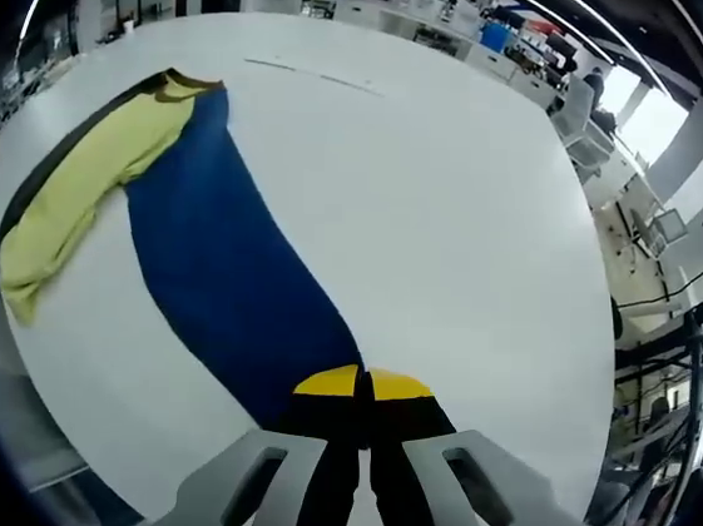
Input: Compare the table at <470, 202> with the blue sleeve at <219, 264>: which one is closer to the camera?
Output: blue sleeve
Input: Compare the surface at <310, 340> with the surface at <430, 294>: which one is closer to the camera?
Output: surface at <310, 340>
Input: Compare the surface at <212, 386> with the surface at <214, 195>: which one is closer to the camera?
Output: surface at <212, 386>
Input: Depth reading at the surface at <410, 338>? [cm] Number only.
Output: 17.9
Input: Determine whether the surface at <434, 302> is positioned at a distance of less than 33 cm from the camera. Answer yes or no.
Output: Yes
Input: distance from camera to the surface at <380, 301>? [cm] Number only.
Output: 19.0
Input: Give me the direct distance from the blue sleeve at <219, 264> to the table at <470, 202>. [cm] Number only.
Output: 25.2
